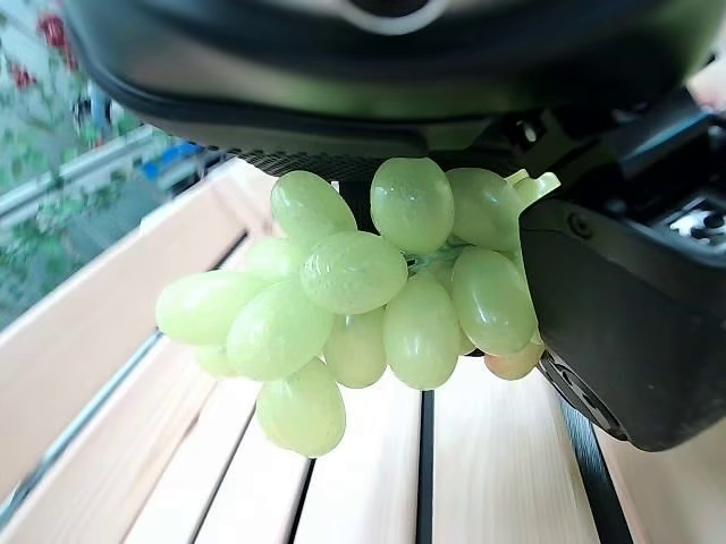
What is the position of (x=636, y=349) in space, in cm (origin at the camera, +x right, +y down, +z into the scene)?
(4.7, 1.2, 6.4)

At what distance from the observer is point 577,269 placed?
67mm

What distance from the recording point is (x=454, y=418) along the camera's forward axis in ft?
0.563

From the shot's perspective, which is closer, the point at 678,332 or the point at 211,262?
the point at 678,332

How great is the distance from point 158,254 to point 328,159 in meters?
0.274

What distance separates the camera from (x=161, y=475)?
0.220 m

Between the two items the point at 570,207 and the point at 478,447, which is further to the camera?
the point at 478,447

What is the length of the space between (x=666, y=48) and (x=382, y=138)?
4.0cm

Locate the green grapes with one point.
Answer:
(363, 295)

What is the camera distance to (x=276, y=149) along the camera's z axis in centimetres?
6.7

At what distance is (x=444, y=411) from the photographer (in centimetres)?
17.6

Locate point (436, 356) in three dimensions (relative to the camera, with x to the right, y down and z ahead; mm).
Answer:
(13, 18, 84)

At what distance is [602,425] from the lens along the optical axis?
87mm

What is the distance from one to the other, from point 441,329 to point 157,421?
24.4cm

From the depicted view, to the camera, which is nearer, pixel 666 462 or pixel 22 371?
pixel 666 462

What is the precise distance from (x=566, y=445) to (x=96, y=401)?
267 millimetres

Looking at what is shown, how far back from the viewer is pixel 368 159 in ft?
0.251

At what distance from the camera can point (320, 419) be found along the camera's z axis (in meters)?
0.089
